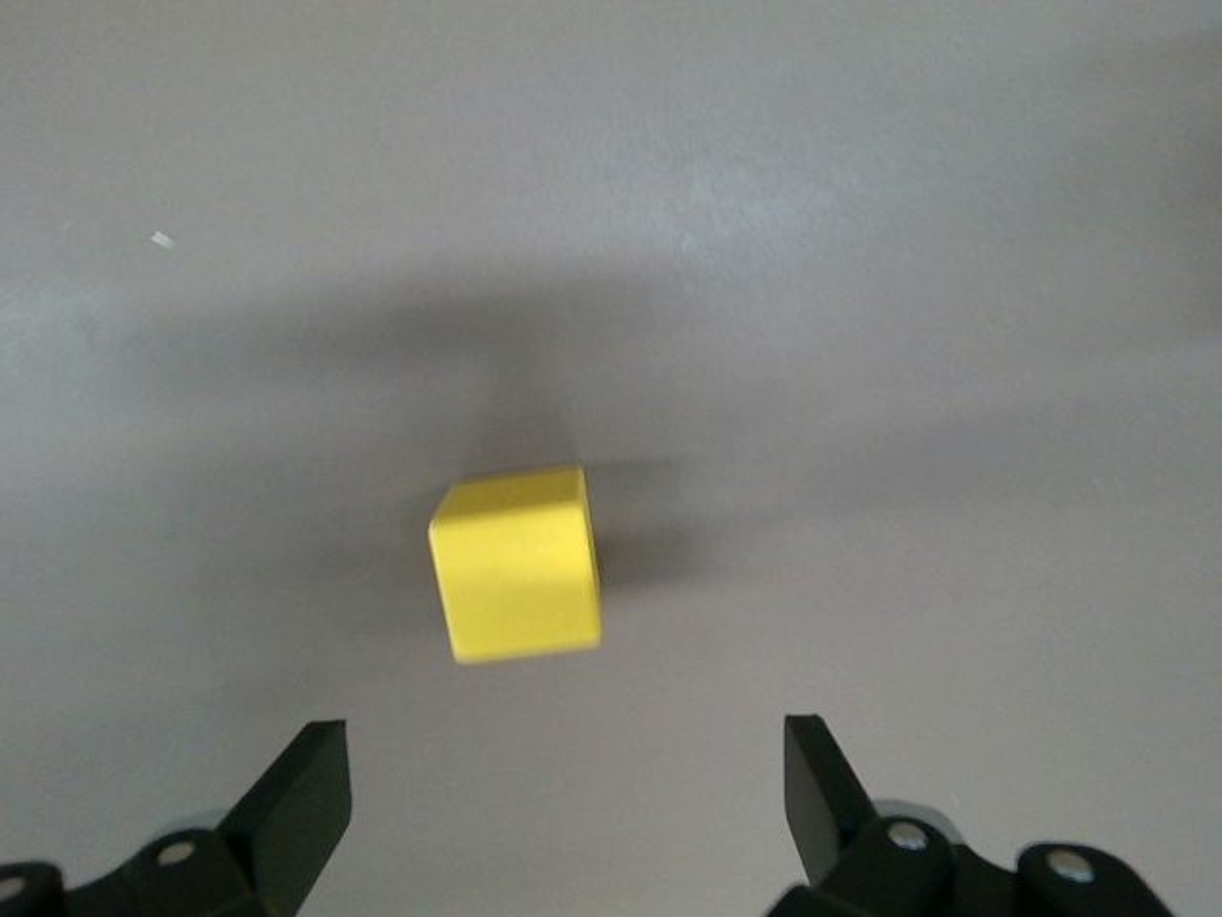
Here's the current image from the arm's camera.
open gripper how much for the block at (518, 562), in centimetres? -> 5.2
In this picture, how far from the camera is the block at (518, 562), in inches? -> 9.3
